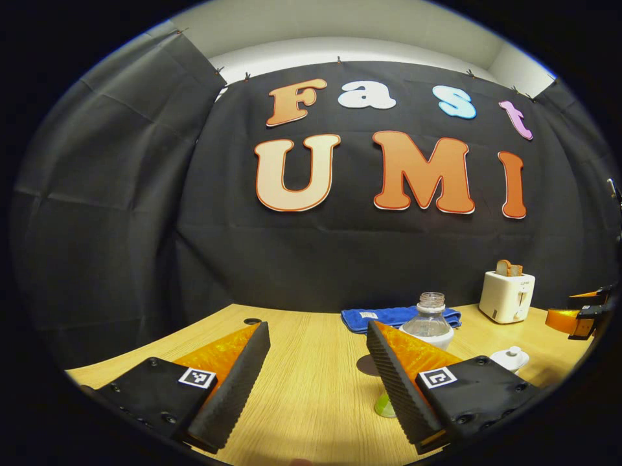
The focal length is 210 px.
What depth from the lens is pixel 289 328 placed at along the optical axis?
0.502 m

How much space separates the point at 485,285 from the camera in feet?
1.612

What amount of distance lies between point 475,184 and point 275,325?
32.77 inches

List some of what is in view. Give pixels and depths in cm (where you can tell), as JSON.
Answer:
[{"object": "uncapped water bottle", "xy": [431, 317]}, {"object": "lidded teacup", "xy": [510, 358]}, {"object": "worktop", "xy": [304, 389], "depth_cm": 23.7}]

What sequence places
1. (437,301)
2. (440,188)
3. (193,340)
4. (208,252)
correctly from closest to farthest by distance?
(437,301) → (193,340) → (440,188) → (208,252)

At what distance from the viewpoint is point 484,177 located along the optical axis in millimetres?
523

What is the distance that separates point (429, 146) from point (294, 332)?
31.38 inches

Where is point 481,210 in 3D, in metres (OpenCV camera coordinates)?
(0.580, -0.091, 0.530)

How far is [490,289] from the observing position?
45.0cm

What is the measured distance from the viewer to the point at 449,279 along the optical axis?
574mm

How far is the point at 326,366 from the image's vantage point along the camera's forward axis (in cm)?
31.4

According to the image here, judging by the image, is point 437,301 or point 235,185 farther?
point 235,185

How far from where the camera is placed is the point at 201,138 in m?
0.753

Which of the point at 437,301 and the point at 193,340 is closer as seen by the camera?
the point at 437,301

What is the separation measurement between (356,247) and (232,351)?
560 mm

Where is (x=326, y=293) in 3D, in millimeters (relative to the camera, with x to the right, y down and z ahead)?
(48, 218, 630)

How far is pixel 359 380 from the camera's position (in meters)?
0.255

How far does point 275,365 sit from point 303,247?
0.407 m
